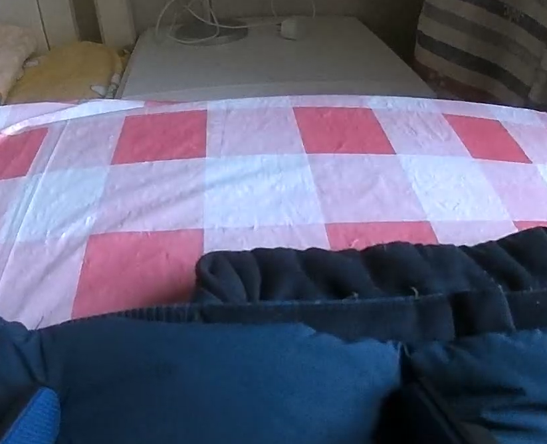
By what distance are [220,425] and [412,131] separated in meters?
0.24

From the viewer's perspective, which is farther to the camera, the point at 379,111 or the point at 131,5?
the point at 131,5

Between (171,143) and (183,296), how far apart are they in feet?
0.37

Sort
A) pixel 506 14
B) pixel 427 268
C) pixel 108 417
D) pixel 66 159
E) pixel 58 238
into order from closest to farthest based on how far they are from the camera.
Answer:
pixel 108 417 < pixel 427 268 < pixel 58 238 < pixel 66 159 < pixel 506 14

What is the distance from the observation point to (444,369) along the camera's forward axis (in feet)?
0.35

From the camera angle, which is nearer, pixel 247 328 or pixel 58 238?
pixel 247 328

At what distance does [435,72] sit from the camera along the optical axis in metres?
0.71

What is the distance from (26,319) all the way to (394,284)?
0.16 meters

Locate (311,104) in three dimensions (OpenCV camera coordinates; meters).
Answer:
(0.028, -0.084, 0.284)

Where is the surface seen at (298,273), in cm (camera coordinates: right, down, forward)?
(0.9, 1.9, 15.0)

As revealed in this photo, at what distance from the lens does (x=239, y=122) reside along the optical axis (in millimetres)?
263

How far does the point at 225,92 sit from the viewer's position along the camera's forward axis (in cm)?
60.8

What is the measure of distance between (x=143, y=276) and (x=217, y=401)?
0.09 metres

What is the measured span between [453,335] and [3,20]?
1038 mm

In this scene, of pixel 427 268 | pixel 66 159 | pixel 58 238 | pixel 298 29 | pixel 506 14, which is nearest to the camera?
pixel 427 268

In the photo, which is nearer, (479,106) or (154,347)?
(154,347)

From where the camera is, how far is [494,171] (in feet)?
0.80

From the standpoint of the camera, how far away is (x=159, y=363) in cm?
10.1

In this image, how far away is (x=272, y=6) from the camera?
0.87 m

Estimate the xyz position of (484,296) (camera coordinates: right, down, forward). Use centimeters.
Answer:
(7.6, 2.4, 13.1)

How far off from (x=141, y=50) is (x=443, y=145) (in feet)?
2.25

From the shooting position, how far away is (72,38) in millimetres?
804

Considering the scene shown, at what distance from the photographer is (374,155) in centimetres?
24.4
